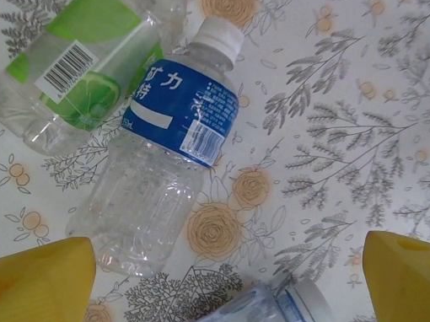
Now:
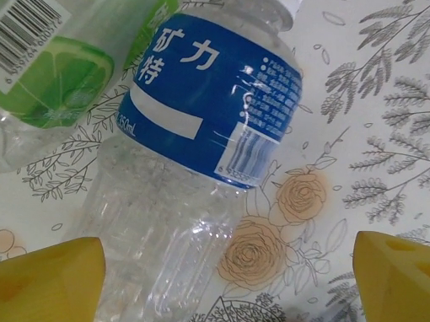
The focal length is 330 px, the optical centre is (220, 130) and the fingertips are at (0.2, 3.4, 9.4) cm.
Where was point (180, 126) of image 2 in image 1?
[159, 121]
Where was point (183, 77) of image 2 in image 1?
[162, 94]
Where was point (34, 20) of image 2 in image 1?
[77, 62]
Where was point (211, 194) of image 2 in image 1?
[178, 165]
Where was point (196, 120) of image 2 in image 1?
[169, 117]
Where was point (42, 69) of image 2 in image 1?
[80, 89]
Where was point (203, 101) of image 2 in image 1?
[173, 107]
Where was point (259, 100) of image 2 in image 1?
[206, 107]
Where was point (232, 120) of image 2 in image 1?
[190, 118]
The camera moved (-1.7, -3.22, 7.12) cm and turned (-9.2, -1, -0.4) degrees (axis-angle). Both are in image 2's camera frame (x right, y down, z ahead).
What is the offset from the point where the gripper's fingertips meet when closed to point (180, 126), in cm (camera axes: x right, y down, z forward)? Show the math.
Match in image 1: (159, 121)
Lens distortion: small
Corrected for the turn = (159, 121) rotated by (9.2, 1, 0.4) degrees = (164, 67)
Parallax in y = 67 - 126 = -59 px
Pixels from centre = 67 - 130 = -63 px
Depth = (focal length · move down - pixels from centre · move ahead) / parallax = (330 · (-3.22) - (-63) · 7.12) / (-59) = (-1062.6 - (-448.56)) / (-59) = -614.04 / (-59) = 10.4 cm
Right of the camera = (x - centre x) · depth / focal length = (180 - 220) · 10.4 / 330 = -1.3 cm
Down from the camera = (y - centre y) · depth / focal length = (126 - 130) · 10.4 / 330 = -0.1 cm
From the fingertips = (right, down, depth) - fingertips = (-1.3, -0.1, 10.4) - (0.2, 3.4, 9.4) = (-1.5, -3.5, 1.0) cm
Between the fingers? no
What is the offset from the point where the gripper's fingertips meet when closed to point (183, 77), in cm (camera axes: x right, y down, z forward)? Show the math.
Match in image 1: (162, 94)
Lens distortion: small
Corrected for the turn = (162, 94) rotated by (9.2, 1, 0.4) degrees = (167, 39)
Parallax in y = 39 - 77 = -38 px
Pixels from centre = 39 - 130 = -91 px
Depth = (focal length · move down - pixels from centre · move ahead) / parallax = (330 · (-3.22) - (-91) · 7.12) / (-38) = (-1062.6 - (-647.92)) / (-38) = -414.68 / (-38) = 10.9 cm
Right of the camera = (x - centre x) · depth / focal length = (183 - 220) · 10.9 / 330 = -1.2 cm
Down from the camera = (y - centre y) · depth / focal length = (77 - 130) · 10.9 / 330 = -1.8 cm
From the fingertips = (right, down, depth) - fingertips = (-1.2, -1.8, 10.9) - (0.2, 3.4, 9.4) = (-1.4, -5.2, 1.5) cm
Between the fingers? no
